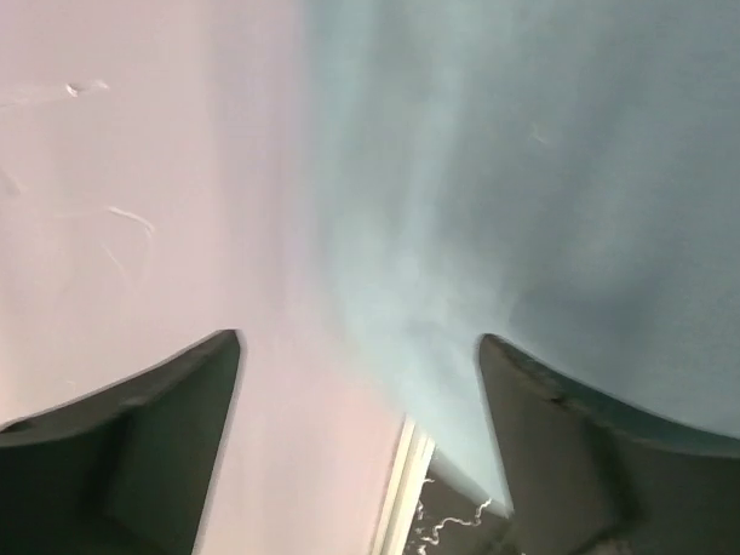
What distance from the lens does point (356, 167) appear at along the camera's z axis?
20.0cm

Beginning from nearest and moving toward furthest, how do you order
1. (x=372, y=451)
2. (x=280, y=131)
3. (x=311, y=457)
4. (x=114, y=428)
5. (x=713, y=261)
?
(x=114, y=428), (x=713, y=261), (x=280, y=131), (x=311, y=457), (x=372, y=451)

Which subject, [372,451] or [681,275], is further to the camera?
[372,451]

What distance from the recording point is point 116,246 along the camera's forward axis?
14.7 centimetres

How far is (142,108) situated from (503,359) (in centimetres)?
12.2

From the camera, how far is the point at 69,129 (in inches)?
4.92

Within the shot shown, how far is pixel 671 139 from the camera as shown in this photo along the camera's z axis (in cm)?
13.8

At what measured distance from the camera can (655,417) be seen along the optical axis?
0.084 m

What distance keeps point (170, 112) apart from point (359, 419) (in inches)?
8.18

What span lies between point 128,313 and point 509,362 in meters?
0.125

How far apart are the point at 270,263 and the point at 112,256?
61 millimetres

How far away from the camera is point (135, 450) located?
7.7 centimetres

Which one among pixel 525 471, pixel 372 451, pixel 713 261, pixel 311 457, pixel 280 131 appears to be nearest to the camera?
pixel 525 471

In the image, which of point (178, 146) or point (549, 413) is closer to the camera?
point (549, 413)

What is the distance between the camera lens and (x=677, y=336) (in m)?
0.150

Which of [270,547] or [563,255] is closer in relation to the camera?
[563,255]

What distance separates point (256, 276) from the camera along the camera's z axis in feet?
0.625

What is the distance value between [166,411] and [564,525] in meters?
0.076

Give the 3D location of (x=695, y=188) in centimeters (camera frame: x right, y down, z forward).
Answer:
(9.4, -2.6, 13.6)

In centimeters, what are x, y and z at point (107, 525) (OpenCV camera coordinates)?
(-3.9, 3.7, 6.9)

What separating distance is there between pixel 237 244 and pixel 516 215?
106 mm

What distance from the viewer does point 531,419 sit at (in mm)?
101

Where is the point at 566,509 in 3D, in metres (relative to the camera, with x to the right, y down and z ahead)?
(0.035, 0.042, 0.084)
